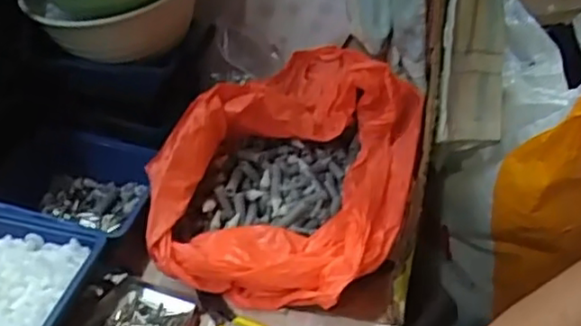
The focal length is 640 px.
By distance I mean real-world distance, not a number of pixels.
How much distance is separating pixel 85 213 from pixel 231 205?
145 mm

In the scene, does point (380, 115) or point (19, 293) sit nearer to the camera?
point (19, 293)

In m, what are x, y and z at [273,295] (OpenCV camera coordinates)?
(-0.013, 0.103, 0.498)

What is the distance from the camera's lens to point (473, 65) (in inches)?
21.97

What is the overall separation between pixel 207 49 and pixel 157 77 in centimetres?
5.5

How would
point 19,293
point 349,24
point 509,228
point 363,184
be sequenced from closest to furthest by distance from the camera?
1. point 19,293
2. point 363,184
3. point 509,228
4. point 349,24

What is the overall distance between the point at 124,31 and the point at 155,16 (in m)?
0.030

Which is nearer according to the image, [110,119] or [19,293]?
[19,293]

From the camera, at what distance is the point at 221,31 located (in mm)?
609

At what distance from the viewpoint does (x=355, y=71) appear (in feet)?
1.806

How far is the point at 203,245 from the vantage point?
0.507m

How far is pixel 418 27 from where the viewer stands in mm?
562

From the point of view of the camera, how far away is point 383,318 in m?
0.498

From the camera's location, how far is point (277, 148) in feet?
1.951

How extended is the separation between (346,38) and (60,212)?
0.330 m

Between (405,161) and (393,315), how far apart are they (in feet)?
0.407

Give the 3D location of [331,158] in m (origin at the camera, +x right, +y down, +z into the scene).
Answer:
(0.037, -0.004, 0.596)

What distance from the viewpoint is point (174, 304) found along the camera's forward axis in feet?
1.673

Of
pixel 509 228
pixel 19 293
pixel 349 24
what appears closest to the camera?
pixel 19 293

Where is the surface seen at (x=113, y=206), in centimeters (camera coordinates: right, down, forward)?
(-16.7, 4.1, 60.6)

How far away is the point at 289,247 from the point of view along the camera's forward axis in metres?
0.497

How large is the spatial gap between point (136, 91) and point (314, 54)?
0.579 ft

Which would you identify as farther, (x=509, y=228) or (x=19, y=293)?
(x=509, y=228)
